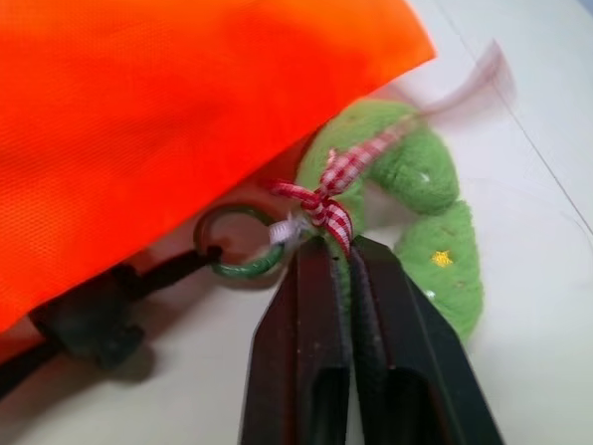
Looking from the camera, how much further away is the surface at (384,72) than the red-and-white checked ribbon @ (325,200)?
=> Depth difference is 0.042 metres.
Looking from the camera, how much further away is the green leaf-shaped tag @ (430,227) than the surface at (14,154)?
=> Depth difference is 0.029 metres.
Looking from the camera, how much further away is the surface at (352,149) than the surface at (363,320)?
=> Depth difference is 0.029 metres.
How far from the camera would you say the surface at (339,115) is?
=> It's 0.106 metres away.
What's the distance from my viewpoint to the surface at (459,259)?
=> About 0.104 metres.
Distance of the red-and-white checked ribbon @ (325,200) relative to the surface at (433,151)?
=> The distance is about 0.037 metres.
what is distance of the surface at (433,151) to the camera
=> The surface at (433,151) sits about 0.106 metres away.
